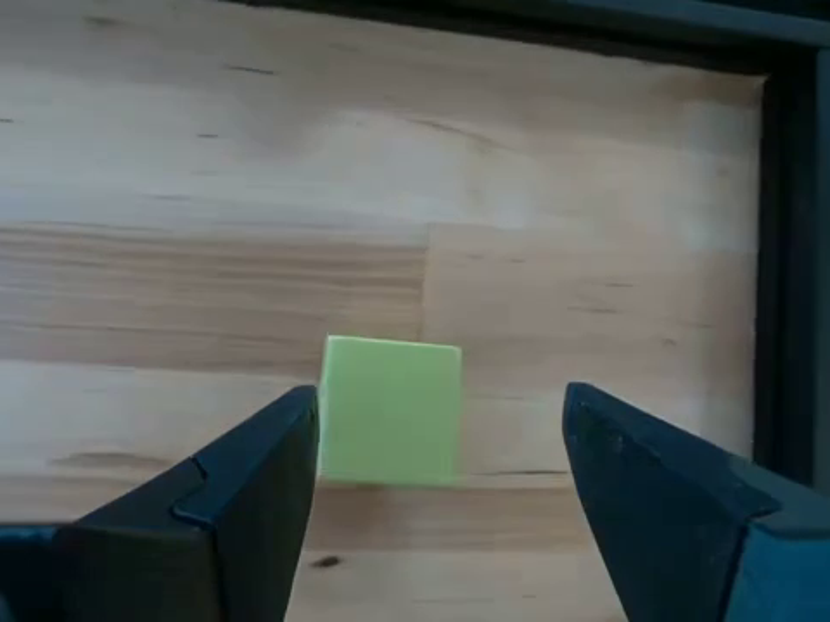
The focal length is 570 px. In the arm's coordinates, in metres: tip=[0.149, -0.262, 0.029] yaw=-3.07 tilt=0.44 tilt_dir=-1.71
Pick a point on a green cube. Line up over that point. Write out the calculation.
Green cube: pixel (391, 410)
Going straight down, the gripper lands at: (439, 402)
Offset right in the picture ≈ -0.010 m
Offset up in the picture ≈ -0.002 m
Picture right, in the arm's axes = (cos(yaw), sin(yaw)) = (cos(-3.07), sin(-3.07)) = (-0.997, -0.072)
Picture up, in the arm's axes = (-sin(yaw), cos(yaw)) = (0.072, -0.997)
Move = offset right · picture right + offset up · picture up = -0.010 · (-0.997, -0.072) + (-0.002) · (0.072, -0.997) = (0.010, 0.003) m
Target = tip + move = (0.149, -0.262) + (0.010, 0.003) = (0.159, -0.259) m
Length of the move = √(0.010² + 0.003²) = 0.010 m
Lined up to begin with (within 0.02 m)? 0.010 < 0.02, so yes
